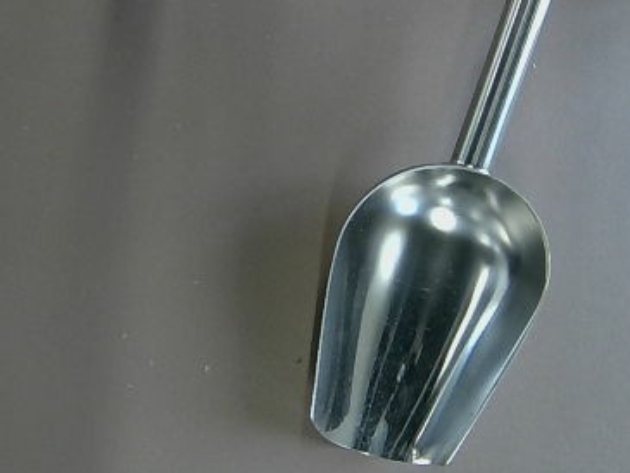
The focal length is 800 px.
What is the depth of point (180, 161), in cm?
39.8
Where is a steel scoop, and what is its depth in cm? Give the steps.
Pixel: (439, 266)
Edges: (386, 180), (548, 256)
Size in pixels = √((548 − 386)² + (256 − 180)²) = 179 px
Real size ≈ 8.1 cm
Distance from the camera = focal length × real size ÷ size in pixels = 800 × 8.1 ÷ 179 = 36.2 cm
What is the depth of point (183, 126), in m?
0.399
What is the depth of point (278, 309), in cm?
39.5
